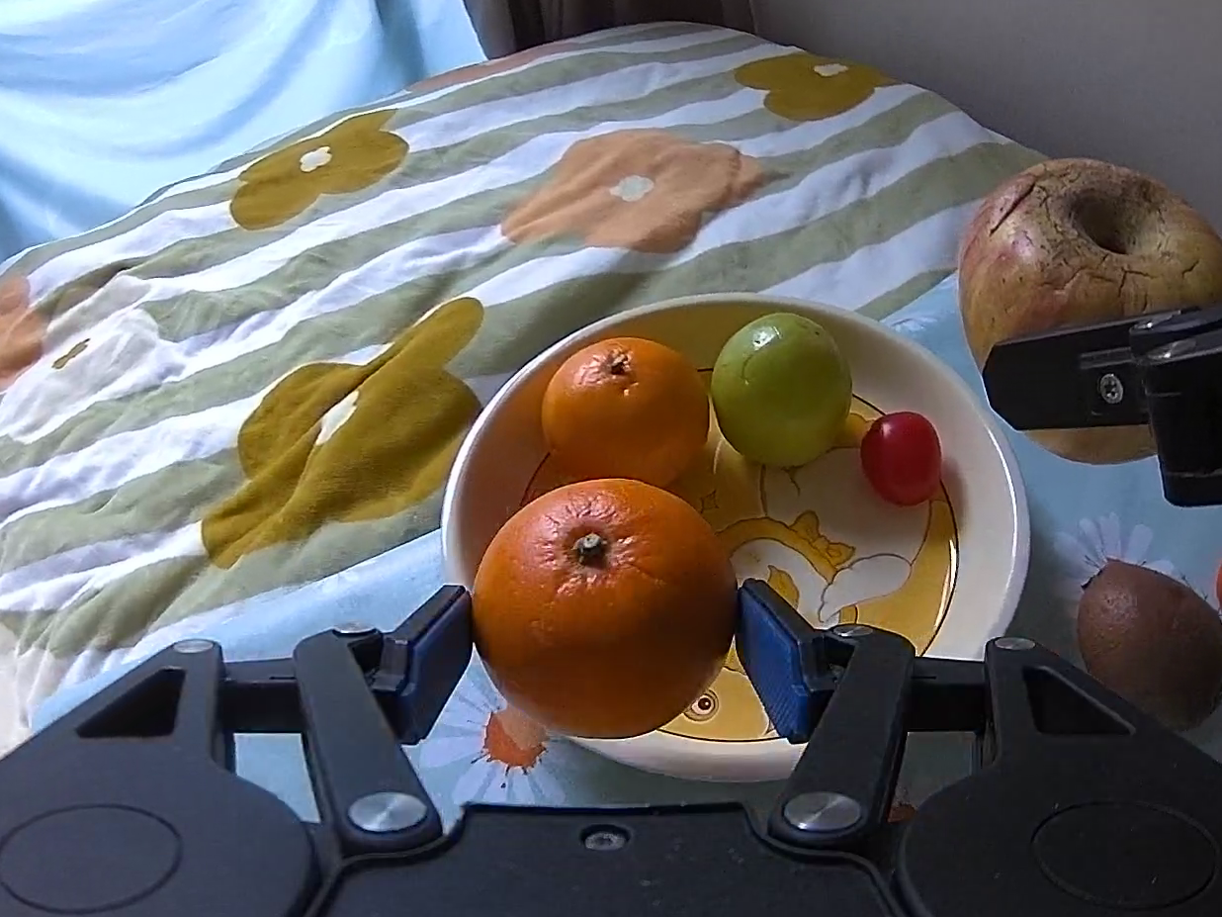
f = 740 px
Prompt: If a divider were set up midway between the kiwi located at (1154, 648) and the green fruit located at (782, 387), which compartment would the kiwi located at (1154, 648) end up in, from the camera's view: right or left?
Response: Right

Prompt: If an outpainting tool extended the scene outward past the kiwi located at (1154, 648), away from the small red fruit located at (902, 458), which border would grow, right or left?
Response: Right

Prompt: Someone facing the camera is told to glance toward the bowl located at (997, 509). With 12 o'clock straight ahead, should they glance nearer 9 o'clock or 3 o'clock?
Response: 9 o'clock

Prompt: Taking x to grow rightward, would the offset dx = x_centre - x_object for the small red fruit located at (902, 458) be negative or positive?
Response: Negative

